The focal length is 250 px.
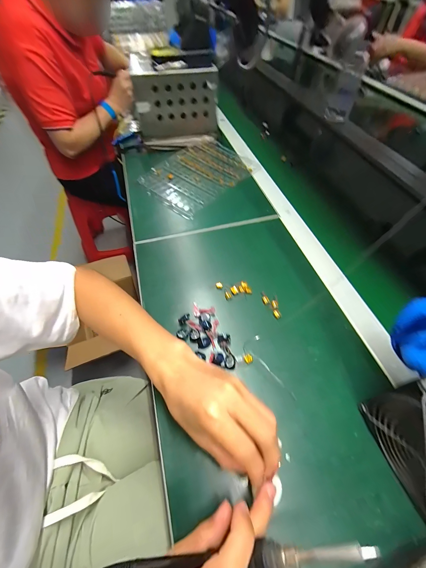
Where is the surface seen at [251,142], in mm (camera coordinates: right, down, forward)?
(123, -452, 787)

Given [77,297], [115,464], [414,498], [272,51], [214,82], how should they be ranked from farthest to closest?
1. [272,51]
2. [214,82]
3. [115,464]
4. [77,297]
5. [414,498]

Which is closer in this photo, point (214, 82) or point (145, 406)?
point (145, 406)

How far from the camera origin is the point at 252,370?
326 millimetres

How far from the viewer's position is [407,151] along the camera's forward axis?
47.58 inches

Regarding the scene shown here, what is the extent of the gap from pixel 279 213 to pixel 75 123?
26.89 inches

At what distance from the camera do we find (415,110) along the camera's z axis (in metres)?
1.08

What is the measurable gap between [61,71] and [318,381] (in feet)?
3.46

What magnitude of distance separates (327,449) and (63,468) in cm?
37.4

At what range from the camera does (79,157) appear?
2.813ft

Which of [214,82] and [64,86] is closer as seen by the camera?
[214,82]

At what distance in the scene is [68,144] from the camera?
0.77 m

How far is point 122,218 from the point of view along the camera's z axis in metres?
1.17

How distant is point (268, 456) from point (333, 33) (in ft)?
5.35

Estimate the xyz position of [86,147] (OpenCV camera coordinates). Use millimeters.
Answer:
(-421, -453, 815)

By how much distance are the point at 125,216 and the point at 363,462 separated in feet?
3.83

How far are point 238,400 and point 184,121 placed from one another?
708 mm

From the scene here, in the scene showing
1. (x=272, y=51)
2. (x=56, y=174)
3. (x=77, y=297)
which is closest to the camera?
(x=77, y=297)

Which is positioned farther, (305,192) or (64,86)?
(305,192)

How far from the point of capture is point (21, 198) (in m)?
1.09

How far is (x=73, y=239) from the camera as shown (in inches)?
49.98

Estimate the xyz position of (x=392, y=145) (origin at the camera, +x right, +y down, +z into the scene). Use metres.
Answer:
(0.894, -0.689, 1.223)

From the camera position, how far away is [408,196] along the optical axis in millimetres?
900
